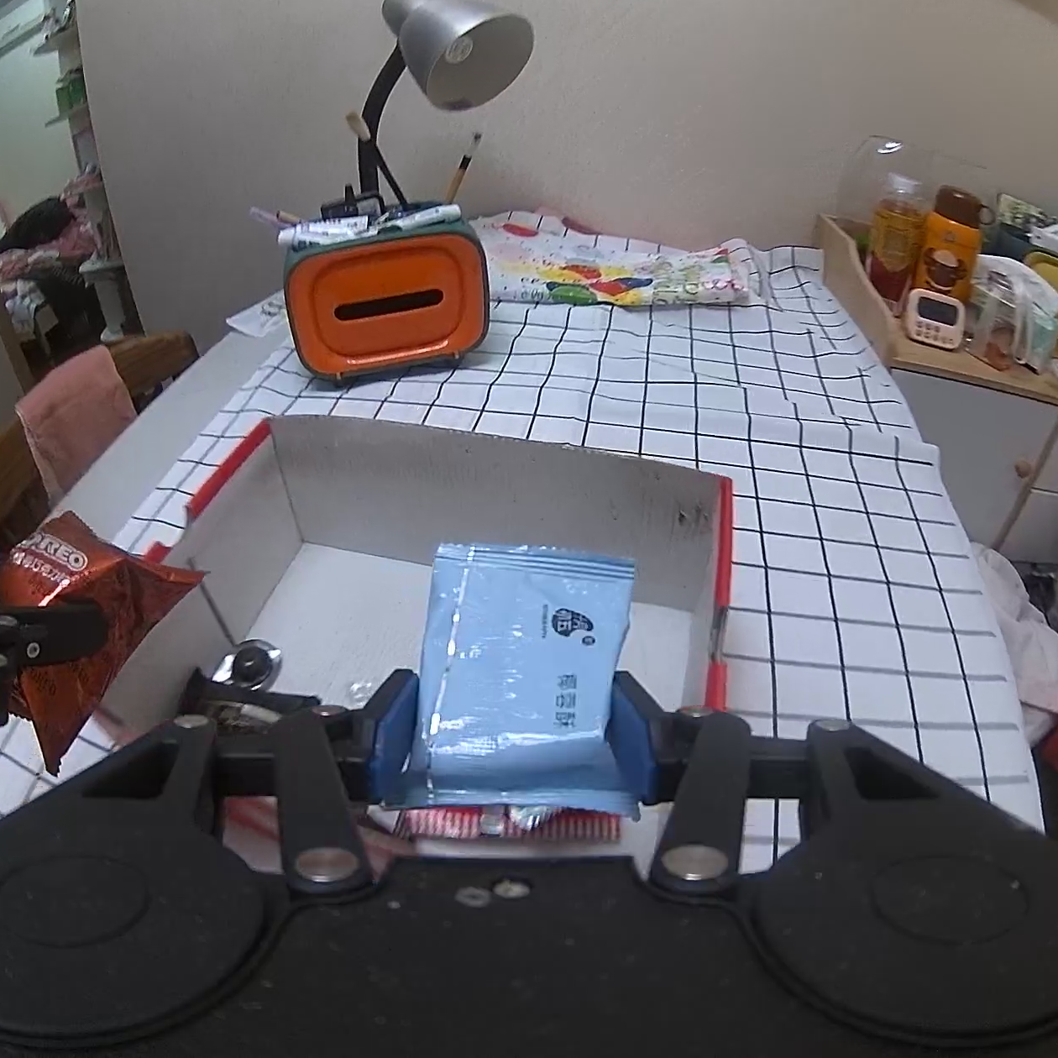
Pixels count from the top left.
Q1. Does the light blue packet located at (x=524, y=635) span more than 4 inches in width? True or false?
A1. false

Q2. Hey, how would you shift the red foil packet located at (x=62, y=563) so it ends up where the light blue packet located at (x=524, y=635) is? Use the camera's left/right, up/down and forward/back.
A2. right by 6.4 inches, down by 0.5 inches, back by 1.4 inches

